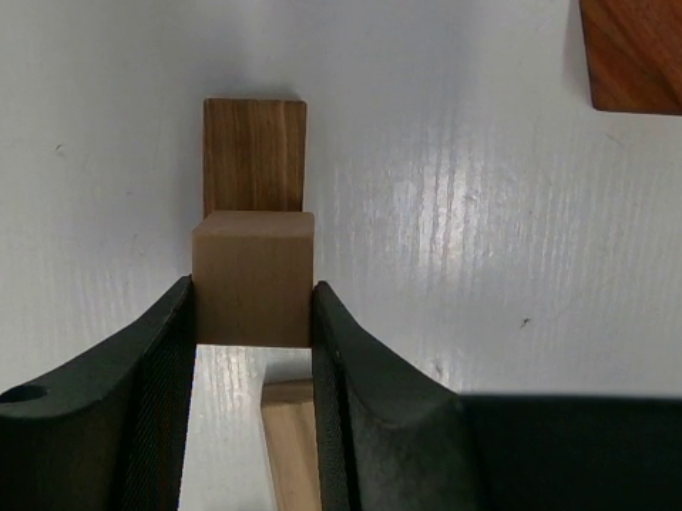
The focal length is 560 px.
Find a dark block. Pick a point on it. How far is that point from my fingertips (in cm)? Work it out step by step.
Where the fingertips would meet: pixel (254, 292), depth ≈ 14.9 cm
Dark block: pixel (254, 153), depth ≈ 16.1 cm
Forward = object depth - fingertip depth = 16.1 - 14.9 = 1.2 cm
Right of the fingertips ≈ -0.1 cm
Down from the fingertips ≈ -3.9 cm
Total distance = √(forward² + right² + down²) = √(1.2² + (-0.1)² + (-3.9)²) = 4.1 cm
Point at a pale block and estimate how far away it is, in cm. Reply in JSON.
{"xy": [294, 464], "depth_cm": 18.4}
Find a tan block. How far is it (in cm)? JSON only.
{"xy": [252, 272], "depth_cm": 13.8}
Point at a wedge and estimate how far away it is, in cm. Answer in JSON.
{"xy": [657, 30], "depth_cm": 14.4}
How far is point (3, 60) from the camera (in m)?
0.170
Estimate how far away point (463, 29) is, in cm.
16.6
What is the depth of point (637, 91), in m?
0.147
